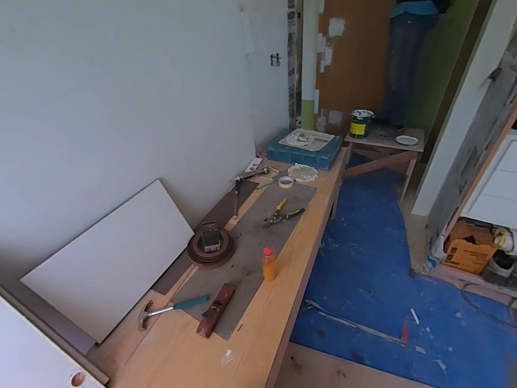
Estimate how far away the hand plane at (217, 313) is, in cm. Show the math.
Opposite edges: (229, 284), (200, 335)
True size ~ 22.1 cm
Apparent size = sqrt((229 - 200)**2 + (335 - 284)**2) = 59 px
Focal length ~ 230 px
Depth = focal length * true size / apparent size = 230 * 22.1 / 59 = 86.2 cm
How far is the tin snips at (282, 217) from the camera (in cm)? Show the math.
Opposite edges: (264, 227), (304, 207)
True size ~ 23.8 cm
Apparent size = sqrt((304 - 264)**2 + (227 - 207)**2) = 45 px
Depth = focal length * true size / apparent size = 230 * 23.8 / 45 = 121.6 cm
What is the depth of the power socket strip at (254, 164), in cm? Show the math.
Opposite edges: (258, 157), (247, 172)
True size ~ 13.2 cm
Apparent size = sqrt((258 - 247)**2 + (172 - 157)**2) = 19 px
Depth = focal length * true size / apparent size = 230 * 13.2 / 19 = 159.8 cm
